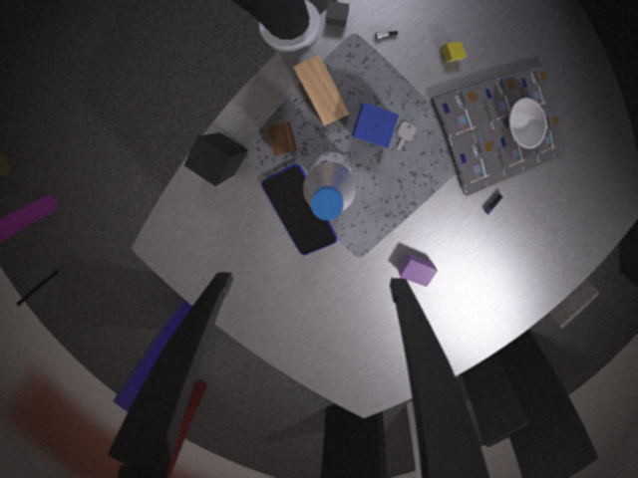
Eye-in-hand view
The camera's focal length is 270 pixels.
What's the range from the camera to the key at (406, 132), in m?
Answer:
I'd estimate 0.368 m.
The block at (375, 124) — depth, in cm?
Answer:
Looks like 32.5 cm.
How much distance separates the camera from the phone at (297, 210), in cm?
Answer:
Around 43.0 cm.
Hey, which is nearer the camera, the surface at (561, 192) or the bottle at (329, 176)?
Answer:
Going with the bottle at (329, 176).
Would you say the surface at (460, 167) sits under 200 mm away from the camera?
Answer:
No
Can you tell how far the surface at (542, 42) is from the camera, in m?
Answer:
Estimated at 0.260 m.
